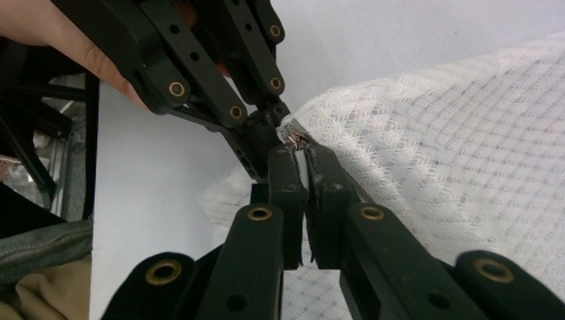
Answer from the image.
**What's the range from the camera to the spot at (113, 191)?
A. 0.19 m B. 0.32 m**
A

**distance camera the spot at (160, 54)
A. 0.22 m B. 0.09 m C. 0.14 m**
B

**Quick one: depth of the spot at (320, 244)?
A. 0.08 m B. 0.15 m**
A

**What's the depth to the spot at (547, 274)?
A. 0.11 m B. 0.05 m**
A

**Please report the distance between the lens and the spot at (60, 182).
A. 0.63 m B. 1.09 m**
B

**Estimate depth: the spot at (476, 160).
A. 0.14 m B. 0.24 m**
A

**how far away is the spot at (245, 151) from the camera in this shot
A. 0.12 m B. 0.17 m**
A

